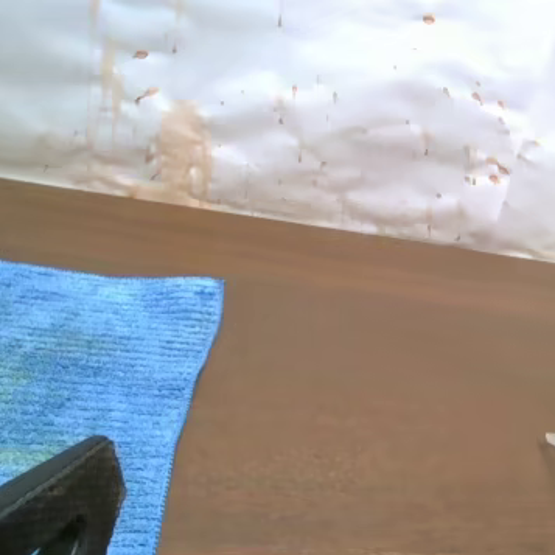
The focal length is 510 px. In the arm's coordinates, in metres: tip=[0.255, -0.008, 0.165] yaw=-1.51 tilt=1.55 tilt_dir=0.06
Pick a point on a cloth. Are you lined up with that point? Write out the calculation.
Cloth: pixel (5, 390)
Spot straight below the gripper: below the picture
Offset right in the picture ≈ -0.191 m
Offset up in the picture ≈ 0.156 m
Picture right, in the arm's axes = (cos(yaw), sin(yaw)) = (cos(-1.51), sin(-1.51)) = (0.061, -0.998)
Picture up, in the arm's axes = (-sin(yaw), cos(yaw)) = (0.998, 0.061)
Move = offset right × picture right + offset up × picture up = -0.191 × (0.061, -0.998) + 0.156 × (0.998, 0.061) = (0.144, 0.200) m
New position = tip + move = (0.255, -0.008) + (0.144, 0.200) = (0.399, 0.192) m
Distance to move = √(0.144² + 0.200²) = 0.246 m
Lined up (within 0.02 m)? 0.246 ≥ 0.02, so no
